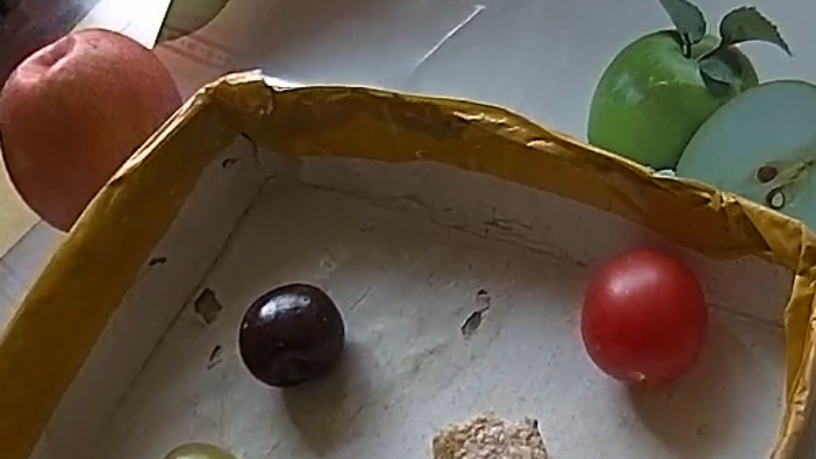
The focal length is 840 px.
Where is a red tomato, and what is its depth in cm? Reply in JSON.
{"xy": [646, 319], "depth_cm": 18.4}
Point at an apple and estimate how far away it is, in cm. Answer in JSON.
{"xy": [87, 97], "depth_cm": 25.2}
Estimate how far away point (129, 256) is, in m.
0.230
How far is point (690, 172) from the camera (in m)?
0.224
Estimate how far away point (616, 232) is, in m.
0.207
